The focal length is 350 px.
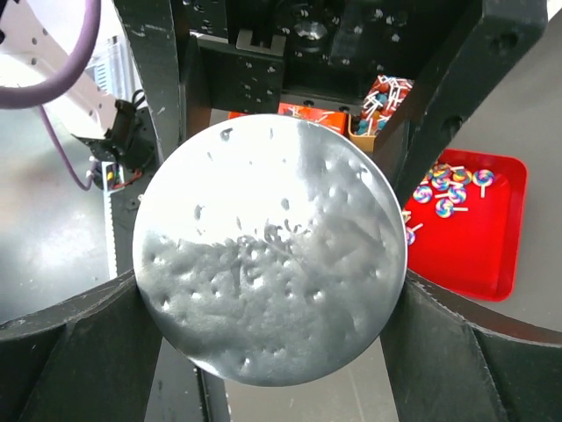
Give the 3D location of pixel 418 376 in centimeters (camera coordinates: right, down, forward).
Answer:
(4.0, 4.8, 10.0)

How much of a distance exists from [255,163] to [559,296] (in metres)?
0.510

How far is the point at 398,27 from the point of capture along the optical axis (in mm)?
121

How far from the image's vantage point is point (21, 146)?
0.711 meters

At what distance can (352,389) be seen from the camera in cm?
46.3

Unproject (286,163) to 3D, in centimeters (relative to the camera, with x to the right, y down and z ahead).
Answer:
(0.2, -1.5, 10.2)

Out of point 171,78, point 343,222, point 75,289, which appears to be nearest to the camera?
point 343,222

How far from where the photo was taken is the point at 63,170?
26.35 inches

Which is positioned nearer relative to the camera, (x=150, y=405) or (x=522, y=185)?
(x=522, y=185)

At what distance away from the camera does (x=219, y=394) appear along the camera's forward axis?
501mm

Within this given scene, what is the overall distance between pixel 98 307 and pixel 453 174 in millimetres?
505

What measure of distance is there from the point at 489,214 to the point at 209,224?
1.590ft

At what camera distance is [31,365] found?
64 mm

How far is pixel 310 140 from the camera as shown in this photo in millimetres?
102

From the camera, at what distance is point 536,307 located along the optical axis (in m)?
0.439

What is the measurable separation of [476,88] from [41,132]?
0.828 metres

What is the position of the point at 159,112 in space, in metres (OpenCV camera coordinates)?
(-0.048, -0.041, 0.137)

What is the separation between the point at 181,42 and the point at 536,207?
0.523 m

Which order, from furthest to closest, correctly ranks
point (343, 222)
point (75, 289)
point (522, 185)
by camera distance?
point (75, 289)
point (522, 185)
point (343, 222)

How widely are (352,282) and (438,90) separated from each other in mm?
76

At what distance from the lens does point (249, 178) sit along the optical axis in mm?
103

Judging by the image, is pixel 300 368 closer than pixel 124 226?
Yes

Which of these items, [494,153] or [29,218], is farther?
[29,218]
